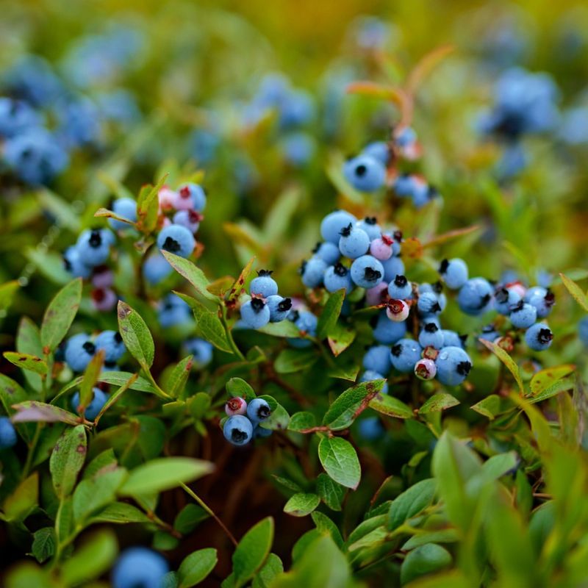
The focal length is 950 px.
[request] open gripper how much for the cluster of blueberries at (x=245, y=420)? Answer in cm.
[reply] 1.1 cm
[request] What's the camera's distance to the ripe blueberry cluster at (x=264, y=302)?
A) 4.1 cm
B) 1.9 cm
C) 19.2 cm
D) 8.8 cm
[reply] C
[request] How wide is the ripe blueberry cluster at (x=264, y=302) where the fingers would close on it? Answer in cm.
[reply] 1.2 cm
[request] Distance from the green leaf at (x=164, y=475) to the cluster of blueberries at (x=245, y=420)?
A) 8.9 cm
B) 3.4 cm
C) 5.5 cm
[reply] B
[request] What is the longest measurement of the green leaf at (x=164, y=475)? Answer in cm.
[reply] 1.6 cm
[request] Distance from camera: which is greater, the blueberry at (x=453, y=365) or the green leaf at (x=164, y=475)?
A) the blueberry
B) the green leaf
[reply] A
